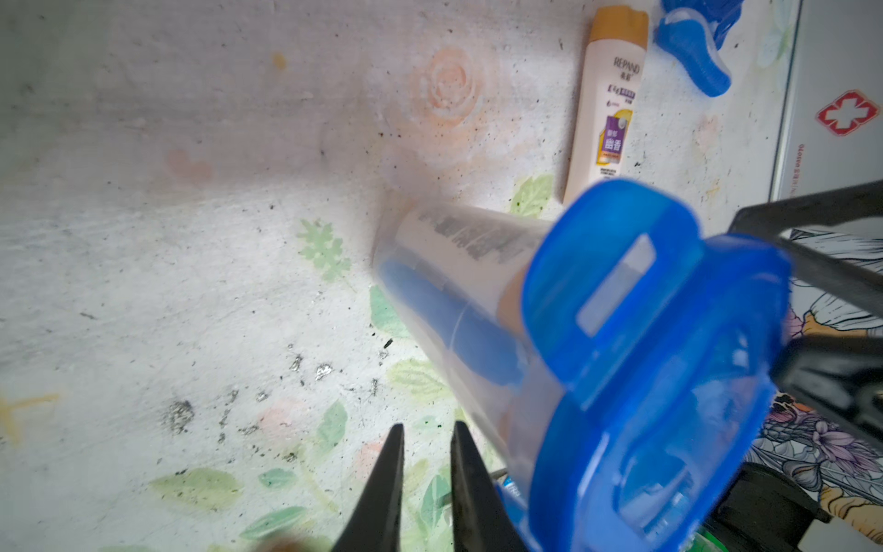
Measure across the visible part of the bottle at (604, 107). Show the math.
Actual size ≈ 3.6 cm
Edges: (578, 103), (633, 112)
Size in pixels = √((633 − 578)² + (112 − 103)²) = 56 px
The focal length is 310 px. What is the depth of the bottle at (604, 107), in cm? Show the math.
Depth = focal length × actual size ÷ size in pixels = 310 × 3.6 ÷ 56 = 19.9 cm
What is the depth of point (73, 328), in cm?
13.0
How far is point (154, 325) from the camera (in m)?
0.142
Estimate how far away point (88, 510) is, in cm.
14.9
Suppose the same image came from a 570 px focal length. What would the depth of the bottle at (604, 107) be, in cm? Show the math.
Depth = focal length × actual size ÷ size in pixels = 570 × 3.6 ÷ 56 = 36.6 cm
